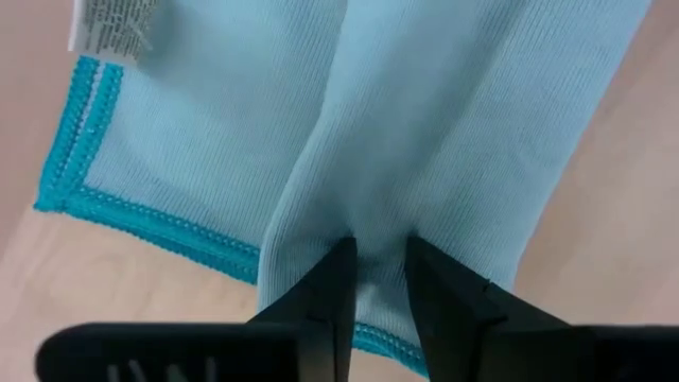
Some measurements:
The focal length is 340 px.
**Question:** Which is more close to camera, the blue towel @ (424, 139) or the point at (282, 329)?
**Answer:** the point at (282, 329)

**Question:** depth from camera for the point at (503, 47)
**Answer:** 0.098 m

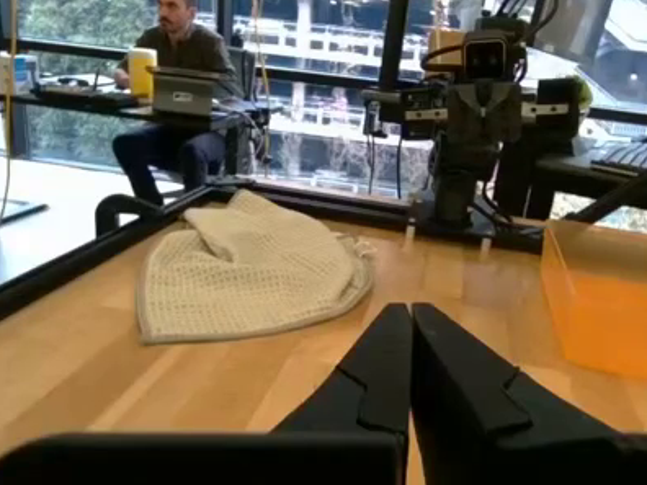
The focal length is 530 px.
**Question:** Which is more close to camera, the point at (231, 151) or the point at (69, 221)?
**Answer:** the point at (231, 151)

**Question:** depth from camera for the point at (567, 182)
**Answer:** 1.046 m

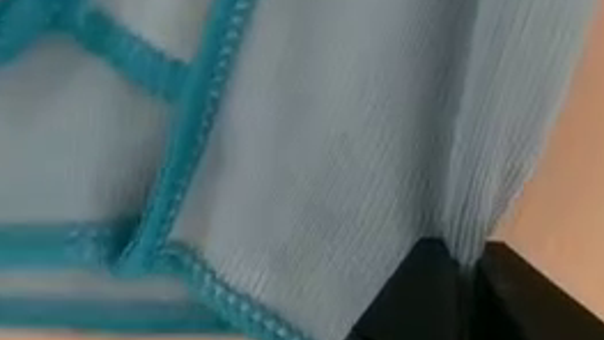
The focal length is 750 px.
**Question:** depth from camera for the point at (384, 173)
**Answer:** 0.116 m

